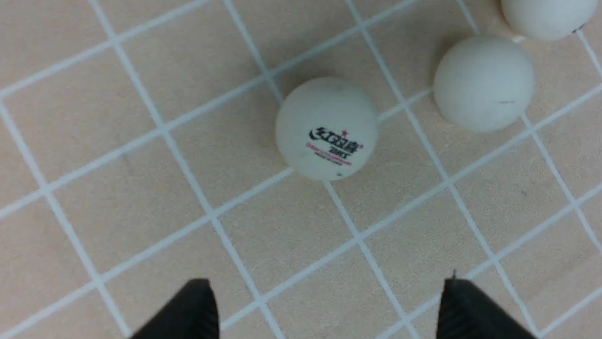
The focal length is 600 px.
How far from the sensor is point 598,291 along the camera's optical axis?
26.2 centimetres

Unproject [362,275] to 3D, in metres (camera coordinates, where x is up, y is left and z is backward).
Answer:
(-0.042, -0.025, -0.241)

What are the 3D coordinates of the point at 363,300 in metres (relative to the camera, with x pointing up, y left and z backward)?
(-0.052, -0.025, -0.239)

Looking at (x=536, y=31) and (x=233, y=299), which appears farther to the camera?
(x=536, y=31)

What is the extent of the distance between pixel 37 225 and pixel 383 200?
131 mm

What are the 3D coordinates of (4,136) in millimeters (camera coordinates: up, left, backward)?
(12, 107, -222)

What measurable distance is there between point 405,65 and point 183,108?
96 mm

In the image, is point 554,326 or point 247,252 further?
point 554,326

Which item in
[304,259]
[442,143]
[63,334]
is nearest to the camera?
[63,334]

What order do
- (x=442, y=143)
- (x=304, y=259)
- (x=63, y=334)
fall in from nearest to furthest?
(x=63, y=334)
(x=304, y=259)
(x=442, y=143)

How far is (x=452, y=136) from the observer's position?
0.850 feet

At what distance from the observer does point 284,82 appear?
9.71 inches

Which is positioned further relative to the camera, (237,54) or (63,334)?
(237,54)

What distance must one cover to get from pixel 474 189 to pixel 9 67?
18.9 centimetres

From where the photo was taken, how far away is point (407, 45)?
0.858 ft

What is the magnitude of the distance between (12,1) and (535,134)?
22.0cm

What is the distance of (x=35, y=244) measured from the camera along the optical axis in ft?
0.716

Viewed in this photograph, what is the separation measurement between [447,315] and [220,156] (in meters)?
0.144

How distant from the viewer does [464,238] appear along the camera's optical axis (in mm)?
253

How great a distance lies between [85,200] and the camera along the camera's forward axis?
0.224m

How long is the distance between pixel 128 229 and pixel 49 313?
39 millimetres

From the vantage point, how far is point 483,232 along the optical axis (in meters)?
0.255

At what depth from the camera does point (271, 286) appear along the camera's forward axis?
233 millimetres
